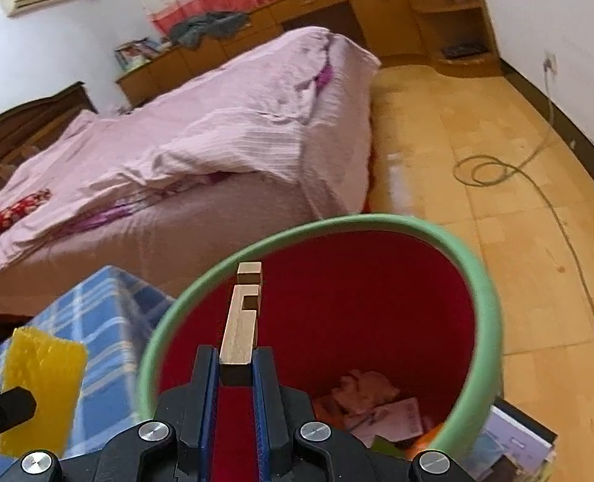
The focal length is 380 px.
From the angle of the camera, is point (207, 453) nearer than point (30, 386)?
Yes

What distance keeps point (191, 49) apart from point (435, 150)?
2375 mm

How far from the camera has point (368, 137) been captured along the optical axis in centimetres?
151.0

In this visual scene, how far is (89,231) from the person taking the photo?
1001 millimetres

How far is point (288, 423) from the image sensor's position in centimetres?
8.3

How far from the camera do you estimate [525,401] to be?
2.076 feet

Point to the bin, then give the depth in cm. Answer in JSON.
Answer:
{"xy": [489, 318], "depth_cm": 18.1}

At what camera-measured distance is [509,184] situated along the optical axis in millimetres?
1180

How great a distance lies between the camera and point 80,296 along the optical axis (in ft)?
1.488

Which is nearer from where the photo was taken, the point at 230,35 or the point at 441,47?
the point at 441,47

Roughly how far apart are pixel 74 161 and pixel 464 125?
2.088 m

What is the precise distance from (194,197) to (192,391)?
0.800 metres

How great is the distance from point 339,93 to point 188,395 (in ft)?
4.080

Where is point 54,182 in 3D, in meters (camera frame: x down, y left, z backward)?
(-0.320, 1.241, -1.687)

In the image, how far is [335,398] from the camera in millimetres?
411

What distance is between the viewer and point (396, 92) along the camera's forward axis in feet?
7.322

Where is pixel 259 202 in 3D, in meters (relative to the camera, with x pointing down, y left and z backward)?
(-0.082, 0.077, -0.802)
